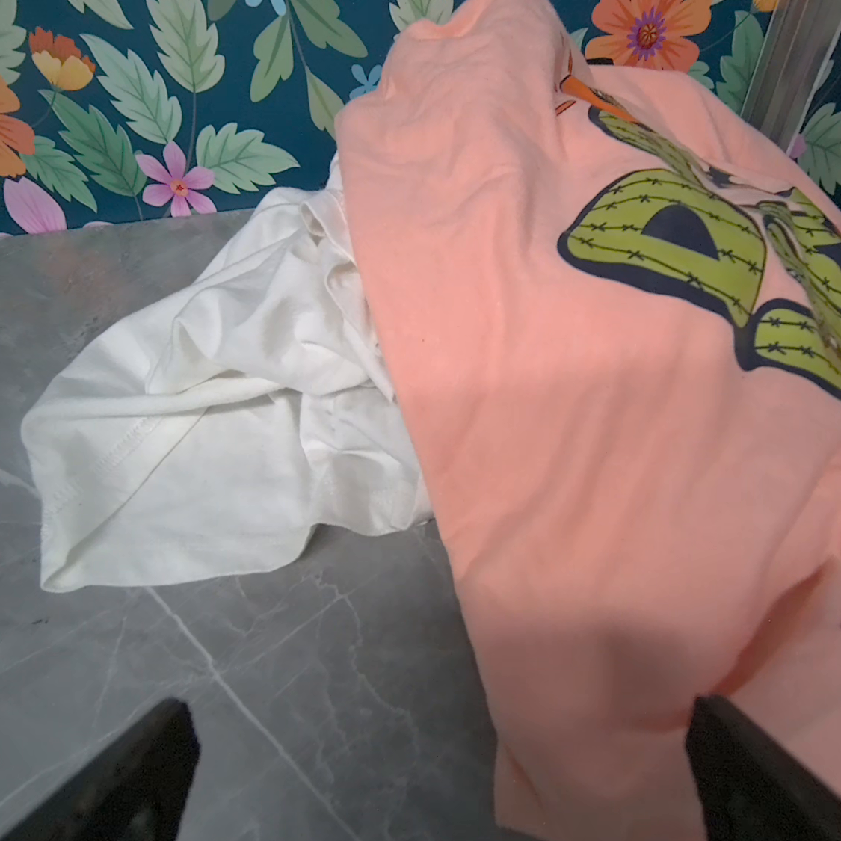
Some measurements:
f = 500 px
**How far must the jaws travel forward to reach the level of the white cloth at (214, 434)? Answer in a sentence.**
In the gripper's forward direction, the gap from the tips to the white cloth at (214, 434) measures 157 mm.

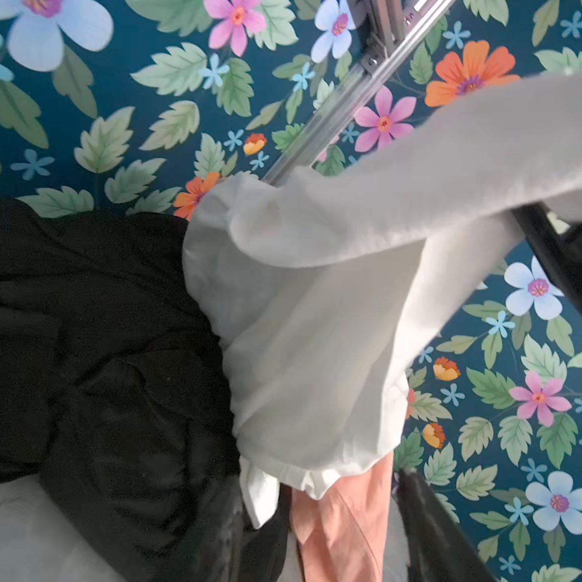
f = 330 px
**How far must the jaws travel forward to reach the level of the black garment at (44, 358)? Answer in a sentence.**
In the gripper's forward direction, the gap from the tips to the black garment at (44, 358) measures 113 mm.

